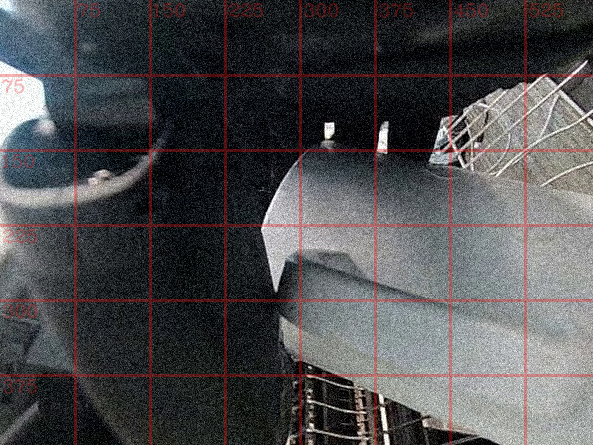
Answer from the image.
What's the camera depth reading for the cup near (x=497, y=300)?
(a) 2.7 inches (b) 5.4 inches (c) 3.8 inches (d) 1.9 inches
(a) 2.7 inches
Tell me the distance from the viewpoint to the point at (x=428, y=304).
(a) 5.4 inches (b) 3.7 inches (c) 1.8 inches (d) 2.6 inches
(d) 2.6 inches
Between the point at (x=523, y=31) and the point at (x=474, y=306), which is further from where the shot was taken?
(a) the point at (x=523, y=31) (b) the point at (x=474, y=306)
(b) the point at (x=474, y=306)
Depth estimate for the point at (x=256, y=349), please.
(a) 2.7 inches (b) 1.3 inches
(a) 2.7 inches
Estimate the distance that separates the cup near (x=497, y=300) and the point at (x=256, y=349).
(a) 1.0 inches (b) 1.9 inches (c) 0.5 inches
(b) 1.9 inches
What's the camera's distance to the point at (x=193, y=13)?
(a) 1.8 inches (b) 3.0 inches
(a) 1.8 inches
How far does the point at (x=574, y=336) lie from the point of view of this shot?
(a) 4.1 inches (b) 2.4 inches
(b) 2.4 inches
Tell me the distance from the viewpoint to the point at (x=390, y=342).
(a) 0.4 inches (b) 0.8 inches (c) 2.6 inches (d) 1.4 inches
(c) 2.6 inches
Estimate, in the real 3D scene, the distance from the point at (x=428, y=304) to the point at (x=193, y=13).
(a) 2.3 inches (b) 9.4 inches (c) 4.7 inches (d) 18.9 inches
(a) 2.3 inches
